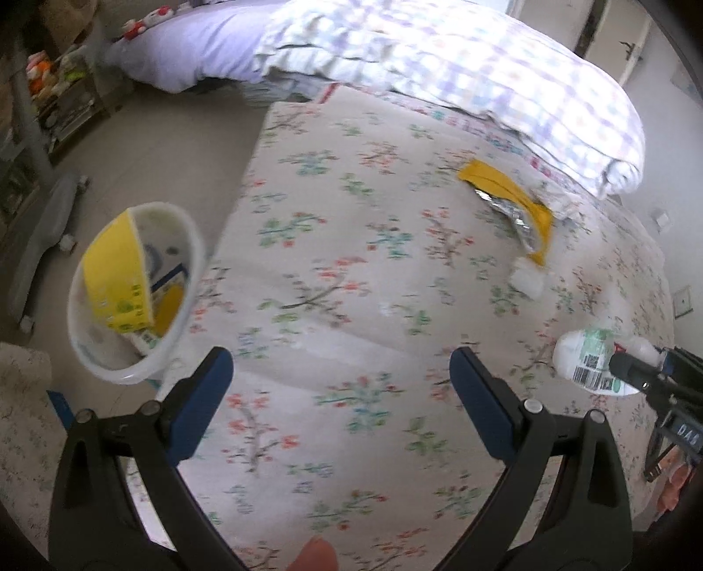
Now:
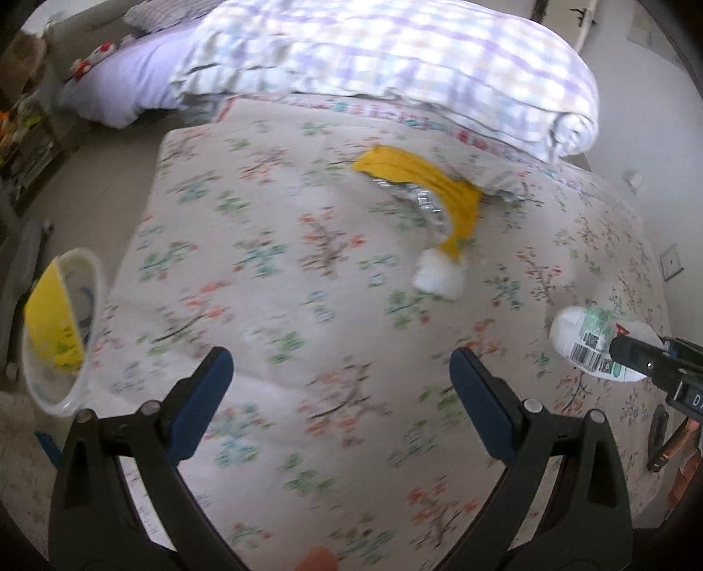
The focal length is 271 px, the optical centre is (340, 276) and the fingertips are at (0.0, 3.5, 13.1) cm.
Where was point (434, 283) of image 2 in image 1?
[523, 284]
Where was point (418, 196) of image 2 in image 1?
[512, 212]
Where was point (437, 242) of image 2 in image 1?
[525, 253]
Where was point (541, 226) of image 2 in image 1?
[588, 251]
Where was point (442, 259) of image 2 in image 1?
[529, 267]
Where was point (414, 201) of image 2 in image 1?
[508, 216]
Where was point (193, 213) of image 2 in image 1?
[315, 188]
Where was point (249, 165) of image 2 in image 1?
[367, 153]
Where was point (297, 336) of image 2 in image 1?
[427, 313]
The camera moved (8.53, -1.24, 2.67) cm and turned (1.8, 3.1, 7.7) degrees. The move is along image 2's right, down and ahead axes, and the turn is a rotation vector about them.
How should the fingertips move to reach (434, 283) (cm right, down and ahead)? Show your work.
In image 1: (523, 284)
Lens distortion: too large to triangulate
Estimated depth ≈ 18.2 cm
Right of the camera ≈ 6.6 cm
Down from the camera ≈ 0.5 cm
From the fingertips = (right, down, depth) - fingertips = (6.6, 0.5, 18.2) - (0.0, 3.5, 13.1) = (6.6, -3.0, 5.1) cm
Between the fingers? no
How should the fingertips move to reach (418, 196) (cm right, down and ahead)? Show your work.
In image 1: (512, 212)
Lens distortion: too large to triangulate
Estimated depth ≈ 21.1 cm
Right of the camera ≈ 6.4 cm
Down from the camera ≈ -6.7 cm
From the fingertips = (right, down, depth) - fingertips = (6.4, -6.7, 21.1) - (0.0, 3.5, 13.1) = (6.4, -10.2, 8.0) cm
Between the fingers? no
